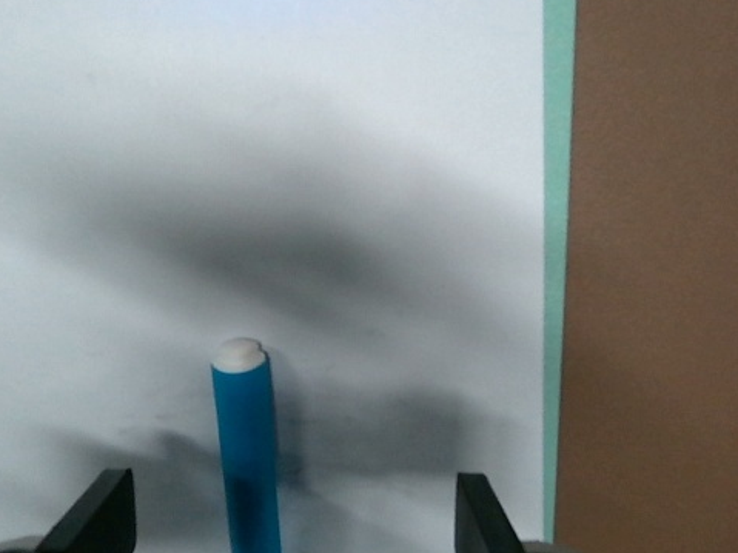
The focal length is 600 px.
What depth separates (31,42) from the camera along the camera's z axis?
156mm

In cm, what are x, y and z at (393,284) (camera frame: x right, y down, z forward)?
(0.7, 0.2, 17.8)

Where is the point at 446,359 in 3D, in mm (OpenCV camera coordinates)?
(23, 25, 184)

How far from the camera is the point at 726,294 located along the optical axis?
18.9 centimetres

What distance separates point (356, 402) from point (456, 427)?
33 millimetres

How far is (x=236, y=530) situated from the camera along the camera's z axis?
0.582 ft

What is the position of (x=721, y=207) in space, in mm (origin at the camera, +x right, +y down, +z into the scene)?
(106, -21, 183)

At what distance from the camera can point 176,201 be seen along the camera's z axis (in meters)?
0.168

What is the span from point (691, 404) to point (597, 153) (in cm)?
8.7

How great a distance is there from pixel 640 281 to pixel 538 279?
1.27 inches

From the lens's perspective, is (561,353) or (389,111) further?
(561,353)

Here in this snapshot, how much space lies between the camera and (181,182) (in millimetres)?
167

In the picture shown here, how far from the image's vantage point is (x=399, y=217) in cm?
17.4

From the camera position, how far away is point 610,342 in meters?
0.189

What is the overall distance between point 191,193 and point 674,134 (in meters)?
0.141

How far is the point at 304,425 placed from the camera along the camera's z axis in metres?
0.184

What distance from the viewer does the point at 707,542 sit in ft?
0.678

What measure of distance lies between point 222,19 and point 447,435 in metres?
0.139

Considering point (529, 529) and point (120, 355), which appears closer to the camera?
point (120, 355)

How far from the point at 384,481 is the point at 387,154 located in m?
0.102
